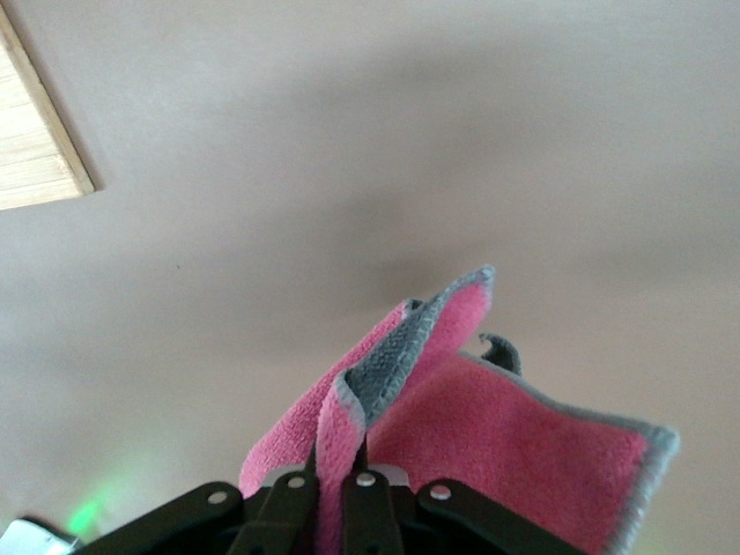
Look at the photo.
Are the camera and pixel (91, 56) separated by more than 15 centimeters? yes
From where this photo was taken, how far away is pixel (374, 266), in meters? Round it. Roughly 0.39 meters.
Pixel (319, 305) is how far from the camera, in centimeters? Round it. I'd say 42 centimeters.
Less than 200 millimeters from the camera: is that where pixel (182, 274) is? no
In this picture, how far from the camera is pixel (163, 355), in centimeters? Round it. Looks like 53 centimeters.
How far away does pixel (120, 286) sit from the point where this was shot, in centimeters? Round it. That's 49 centimeters.
